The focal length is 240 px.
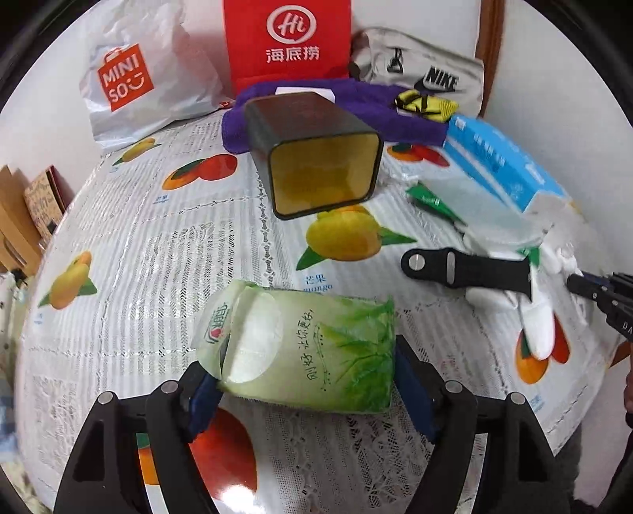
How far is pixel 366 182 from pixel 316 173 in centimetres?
4.3

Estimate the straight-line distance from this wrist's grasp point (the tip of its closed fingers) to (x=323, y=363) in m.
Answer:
0.04

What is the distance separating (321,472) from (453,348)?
0.10 m

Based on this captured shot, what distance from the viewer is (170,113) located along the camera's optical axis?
0.28 meters

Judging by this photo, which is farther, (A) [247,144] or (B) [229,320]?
(A) [247,144]

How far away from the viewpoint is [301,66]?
32.3 centimetres

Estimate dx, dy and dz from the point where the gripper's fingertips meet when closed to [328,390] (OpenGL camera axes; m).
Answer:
(0.006, -0.011, 0.042)

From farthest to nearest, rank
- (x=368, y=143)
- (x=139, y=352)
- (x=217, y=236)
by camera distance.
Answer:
(x=217, y=236)
(x=368, y=143)
(x=139, y=352)

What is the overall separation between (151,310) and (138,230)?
0.09 metres

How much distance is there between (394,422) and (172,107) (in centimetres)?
45.7

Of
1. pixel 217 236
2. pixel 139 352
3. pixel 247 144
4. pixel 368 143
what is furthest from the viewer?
pixel 247 144

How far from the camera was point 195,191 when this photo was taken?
195 millimetres

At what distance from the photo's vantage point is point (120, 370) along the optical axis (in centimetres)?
10.4

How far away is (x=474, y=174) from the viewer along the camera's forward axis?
21.8cm

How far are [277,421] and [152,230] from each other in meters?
0.17

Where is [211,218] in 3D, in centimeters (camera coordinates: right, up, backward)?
(-7.8, 4.3, -17.4)

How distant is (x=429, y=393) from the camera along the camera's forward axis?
7.0cm

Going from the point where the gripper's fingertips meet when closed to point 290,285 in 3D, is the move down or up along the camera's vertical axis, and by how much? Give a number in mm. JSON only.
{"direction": "up", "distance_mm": 29}

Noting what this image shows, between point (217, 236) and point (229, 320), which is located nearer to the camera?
point (229, 320)

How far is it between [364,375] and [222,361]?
0.187 ft

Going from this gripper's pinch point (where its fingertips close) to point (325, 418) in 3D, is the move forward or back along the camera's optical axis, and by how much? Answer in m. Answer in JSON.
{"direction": "back", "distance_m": 0.030}

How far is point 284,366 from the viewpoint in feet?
0.29

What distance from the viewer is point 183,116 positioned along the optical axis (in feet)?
0.97

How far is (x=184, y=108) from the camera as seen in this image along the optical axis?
0.28 meters

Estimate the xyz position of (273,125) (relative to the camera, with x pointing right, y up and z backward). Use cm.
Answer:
(-2.6, 9.9, -13.8)

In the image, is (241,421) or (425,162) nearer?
(241,421)

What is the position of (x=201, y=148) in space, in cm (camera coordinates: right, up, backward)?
(-13.4, 15.3, -24.5)
